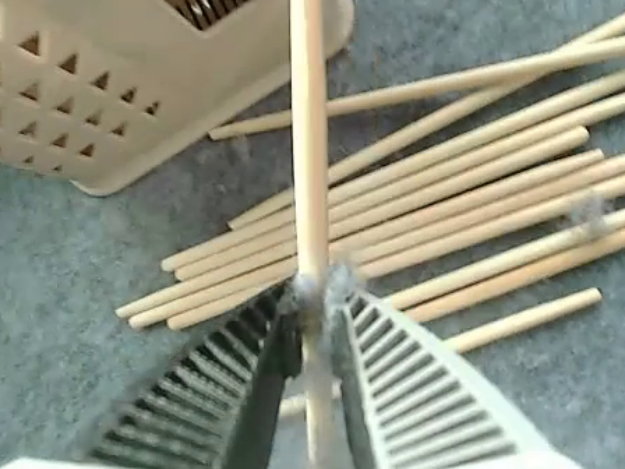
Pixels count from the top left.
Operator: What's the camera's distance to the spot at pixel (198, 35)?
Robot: It's 204mm away.
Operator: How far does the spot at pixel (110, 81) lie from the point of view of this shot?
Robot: It's 206mm away.
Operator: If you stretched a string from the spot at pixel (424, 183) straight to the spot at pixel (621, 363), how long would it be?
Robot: That's roughly 89mm.
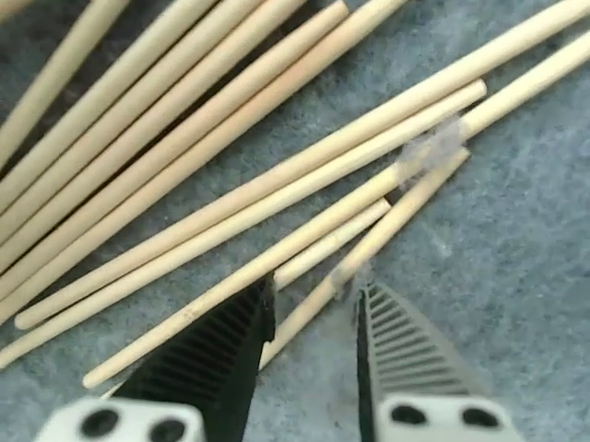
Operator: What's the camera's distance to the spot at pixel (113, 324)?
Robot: It's 140mm away.
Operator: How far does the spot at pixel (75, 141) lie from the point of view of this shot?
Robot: It's 113mm away.
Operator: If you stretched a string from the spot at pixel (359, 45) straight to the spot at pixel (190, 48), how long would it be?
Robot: That's roughly 41mm.
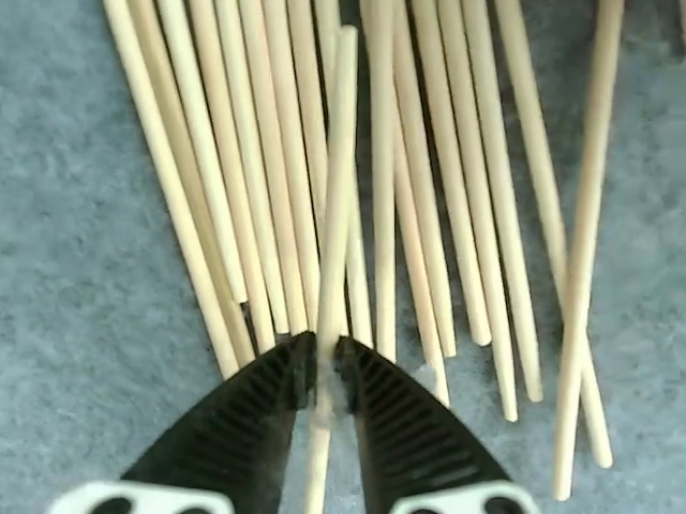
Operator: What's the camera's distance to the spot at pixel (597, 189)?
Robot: It's 135mm away.
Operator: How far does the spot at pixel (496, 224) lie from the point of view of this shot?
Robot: It's 141mm away.
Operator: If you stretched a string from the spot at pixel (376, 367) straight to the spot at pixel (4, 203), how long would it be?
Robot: That's roughly 115mm.
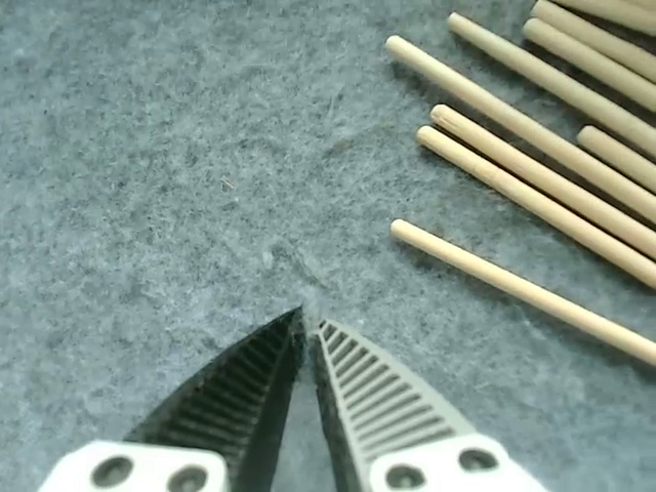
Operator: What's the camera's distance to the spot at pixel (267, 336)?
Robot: It's 118mm away.
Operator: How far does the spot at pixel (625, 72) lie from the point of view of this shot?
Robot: It's 132mm away.
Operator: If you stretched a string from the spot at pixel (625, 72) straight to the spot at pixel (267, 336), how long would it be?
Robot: That's roughly 125mm.
